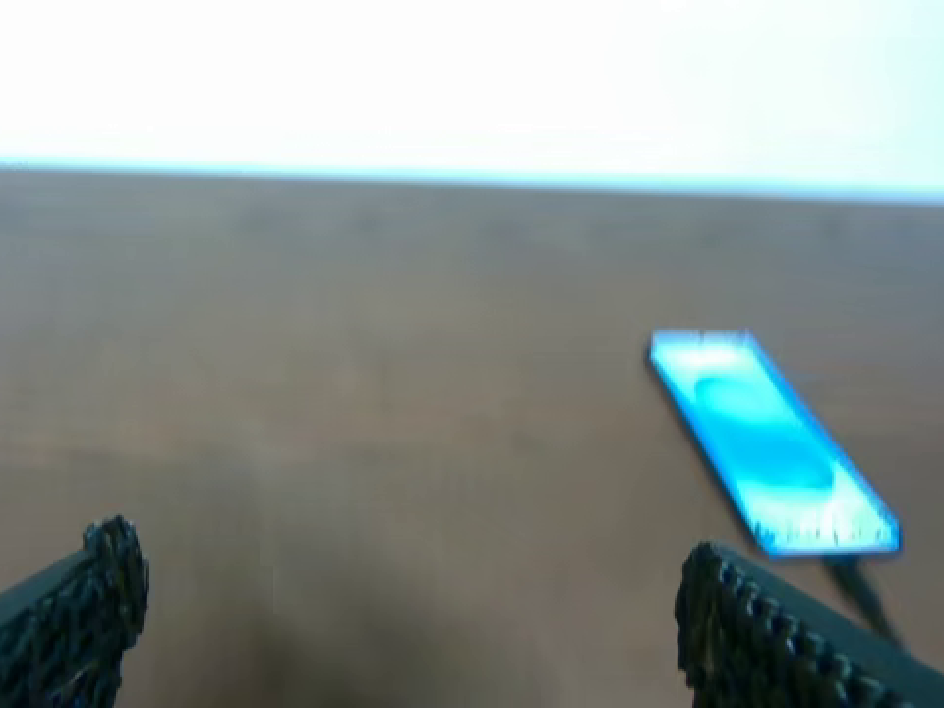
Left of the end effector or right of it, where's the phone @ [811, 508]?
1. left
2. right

2

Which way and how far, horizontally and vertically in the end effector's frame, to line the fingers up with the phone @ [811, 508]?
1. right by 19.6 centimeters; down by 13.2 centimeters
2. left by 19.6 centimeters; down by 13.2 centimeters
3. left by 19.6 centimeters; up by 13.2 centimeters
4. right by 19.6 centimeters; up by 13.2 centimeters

1

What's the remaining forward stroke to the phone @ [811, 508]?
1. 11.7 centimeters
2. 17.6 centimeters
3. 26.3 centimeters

2

